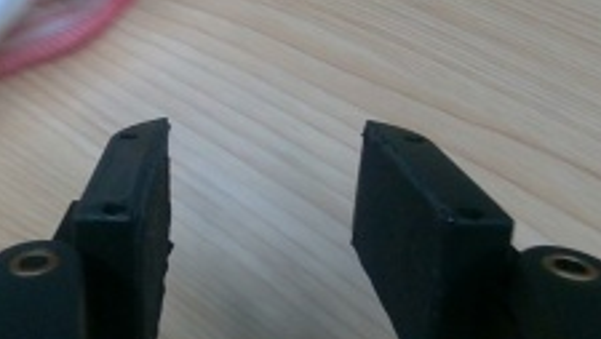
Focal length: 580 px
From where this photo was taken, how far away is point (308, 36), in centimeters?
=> Point (308, 36) sits about 18.3 centimeters away.
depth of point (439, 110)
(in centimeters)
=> Approximately 17.3 centimeters.
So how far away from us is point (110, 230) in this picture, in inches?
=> Somewhere near 2.8 inches.
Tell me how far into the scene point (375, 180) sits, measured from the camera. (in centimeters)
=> Roughly 9.9 centimeters from the viewpoint.
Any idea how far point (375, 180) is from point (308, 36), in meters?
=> Approximately 0.096 meters.
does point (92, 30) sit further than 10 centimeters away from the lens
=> Yes
